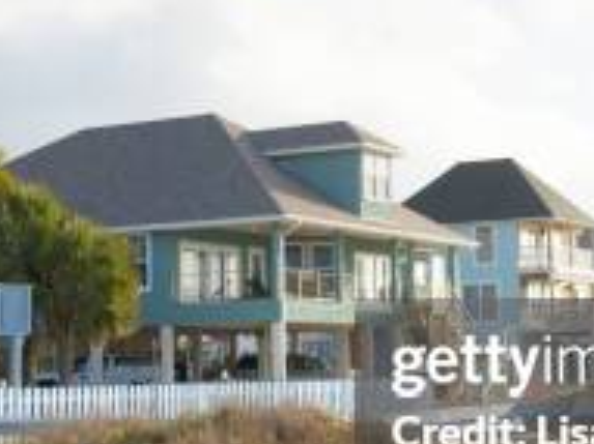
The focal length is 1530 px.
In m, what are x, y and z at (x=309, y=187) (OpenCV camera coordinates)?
(0.35, -0.99, 44.80)

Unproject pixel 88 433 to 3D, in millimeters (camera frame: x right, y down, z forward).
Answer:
(-2387, 2424, 17464)

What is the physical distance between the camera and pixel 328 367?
159ft

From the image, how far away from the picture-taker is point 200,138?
149 ft

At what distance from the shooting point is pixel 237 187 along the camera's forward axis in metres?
41.7

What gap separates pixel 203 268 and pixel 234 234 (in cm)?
146

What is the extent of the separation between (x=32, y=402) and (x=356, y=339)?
27.3 meters

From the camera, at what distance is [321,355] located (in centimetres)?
5035

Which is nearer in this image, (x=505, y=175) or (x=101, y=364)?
(x=101, y=364)

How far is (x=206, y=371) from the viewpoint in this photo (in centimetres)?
4711

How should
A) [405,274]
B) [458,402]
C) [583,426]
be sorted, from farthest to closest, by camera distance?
1. [405,274]
2. [458,402]
3. [583,426]

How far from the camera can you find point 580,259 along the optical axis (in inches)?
2737

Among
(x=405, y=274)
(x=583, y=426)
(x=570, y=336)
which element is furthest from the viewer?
(x=405, y=274)

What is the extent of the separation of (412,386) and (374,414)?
3.06 metres

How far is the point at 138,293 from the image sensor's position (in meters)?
38.5

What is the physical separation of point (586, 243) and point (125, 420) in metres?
56.6

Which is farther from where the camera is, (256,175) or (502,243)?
(502,243)

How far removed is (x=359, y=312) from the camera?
4490 centimetres

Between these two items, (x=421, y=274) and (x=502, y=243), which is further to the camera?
(x=502, y=243)

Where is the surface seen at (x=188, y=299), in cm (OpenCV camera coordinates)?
(-293, 209, 4113)

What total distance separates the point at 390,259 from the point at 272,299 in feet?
27.2

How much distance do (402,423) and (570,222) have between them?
49640 mm

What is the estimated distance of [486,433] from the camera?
18546 mm
